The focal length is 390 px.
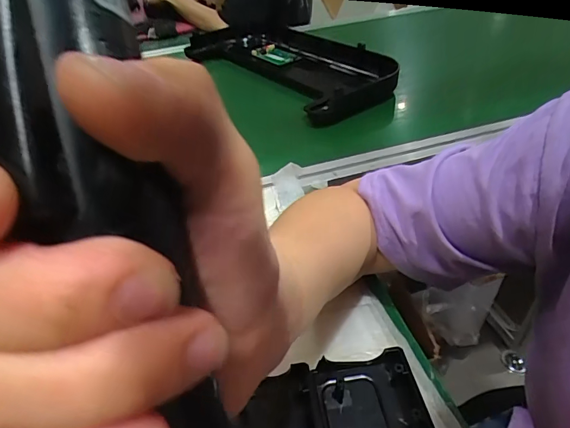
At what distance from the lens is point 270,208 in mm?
437

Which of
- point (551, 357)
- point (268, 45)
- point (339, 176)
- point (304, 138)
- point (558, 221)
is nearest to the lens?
point (558, 221)

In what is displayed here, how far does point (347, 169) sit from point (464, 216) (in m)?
0.251

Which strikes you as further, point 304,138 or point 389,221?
point 304,138

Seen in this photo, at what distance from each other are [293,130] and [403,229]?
13.14 inches

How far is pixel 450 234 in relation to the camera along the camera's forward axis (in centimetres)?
26.3

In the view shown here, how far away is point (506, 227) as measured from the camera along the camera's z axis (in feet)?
0.779

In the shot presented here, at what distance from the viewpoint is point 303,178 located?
47.6 cm

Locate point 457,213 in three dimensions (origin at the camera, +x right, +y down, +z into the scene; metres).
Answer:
(0.113, 0.000, 0.255)

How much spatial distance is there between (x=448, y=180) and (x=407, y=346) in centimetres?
13.4

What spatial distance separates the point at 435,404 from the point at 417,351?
0.044m

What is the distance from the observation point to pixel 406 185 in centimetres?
28.5

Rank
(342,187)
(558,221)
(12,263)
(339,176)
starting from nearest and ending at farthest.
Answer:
(12,263) < (558,221) < (342,187) < (339,176)

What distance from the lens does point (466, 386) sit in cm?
107.3

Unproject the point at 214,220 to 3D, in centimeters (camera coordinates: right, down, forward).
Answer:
(-1.8, 0.2, 10.1)

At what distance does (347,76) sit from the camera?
2.371 feet

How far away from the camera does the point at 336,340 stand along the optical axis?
1.016 feet

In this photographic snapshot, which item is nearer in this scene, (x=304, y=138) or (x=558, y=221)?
(x=558, y=221)

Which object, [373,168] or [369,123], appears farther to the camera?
[369,123]

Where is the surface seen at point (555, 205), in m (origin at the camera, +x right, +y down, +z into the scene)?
(0.150, -0.005, 0.216)

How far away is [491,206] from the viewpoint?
0.788ft
